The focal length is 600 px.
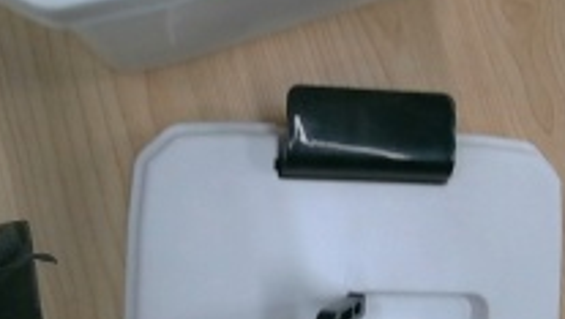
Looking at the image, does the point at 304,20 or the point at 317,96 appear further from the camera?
the point at 304,20

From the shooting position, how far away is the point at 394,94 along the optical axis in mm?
226

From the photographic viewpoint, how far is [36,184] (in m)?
0.24

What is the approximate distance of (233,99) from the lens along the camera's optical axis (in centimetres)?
25.6

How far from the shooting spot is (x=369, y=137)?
22.4 cm

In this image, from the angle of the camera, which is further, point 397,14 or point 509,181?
point 397,14

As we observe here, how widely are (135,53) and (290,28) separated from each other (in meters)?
0.08

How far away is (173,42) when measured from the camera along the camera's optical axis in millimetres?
212

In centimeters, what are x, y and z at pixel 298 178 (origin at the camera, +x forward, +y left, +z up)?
(22.9, -0.6, -0.8)

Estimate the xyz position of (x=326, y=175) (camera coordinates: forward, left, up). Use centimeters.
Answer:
(22.8, -1.7, -0.7)

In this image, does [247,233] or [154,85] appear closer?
[247,233]

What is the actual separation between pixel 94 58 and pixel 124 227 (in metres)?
0.07

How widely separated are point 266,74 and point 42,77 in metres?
0.09

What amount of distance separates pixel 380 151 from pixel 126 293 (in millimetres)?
113

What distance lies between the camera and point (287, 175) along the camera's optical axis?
228mm

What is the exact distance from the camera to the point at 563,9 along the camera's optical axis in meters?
0.28

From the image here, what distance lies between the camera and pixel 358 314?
8.76 inches

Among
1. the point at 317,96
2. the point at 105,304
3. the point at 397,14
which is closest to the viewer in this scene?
the point at 317,96

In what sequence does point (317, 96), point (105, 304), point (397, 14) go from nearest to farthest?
point (317, 96) < point (105, 304) < point (397, 14)

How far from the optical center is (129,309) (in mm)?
229

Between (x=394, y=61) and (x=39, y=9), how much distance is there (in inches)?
6.83

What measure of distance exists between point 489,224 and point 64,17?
181mm

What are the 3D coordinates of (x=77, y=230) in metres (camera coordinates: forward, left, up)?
(0.245, 0.085, -0.030)
